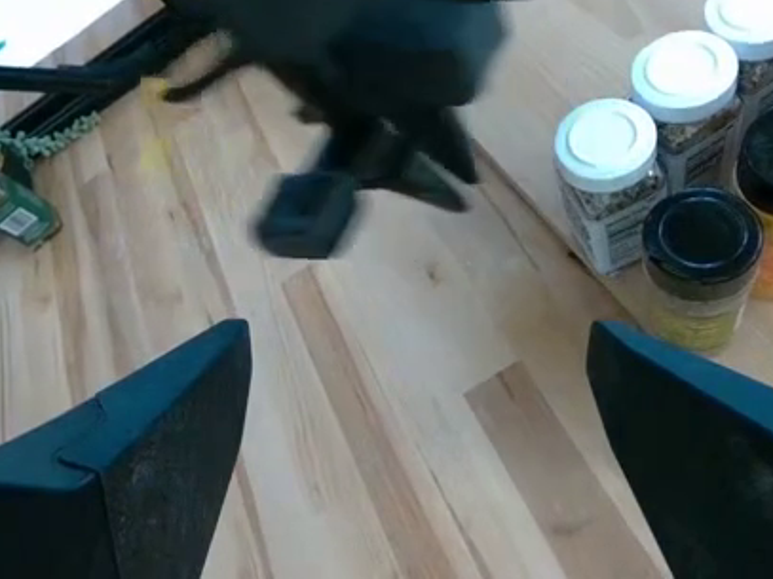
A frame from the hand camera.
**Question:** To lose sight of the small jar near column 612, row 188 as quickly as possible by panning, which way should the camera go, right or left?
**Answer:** left

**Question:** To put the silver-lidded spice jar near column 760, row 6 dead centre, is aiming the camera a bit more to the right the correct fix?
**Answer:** yes

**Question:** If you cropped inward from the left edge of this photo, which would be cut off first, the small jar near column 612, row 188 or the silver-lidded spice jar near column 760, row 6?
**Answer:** the small jar

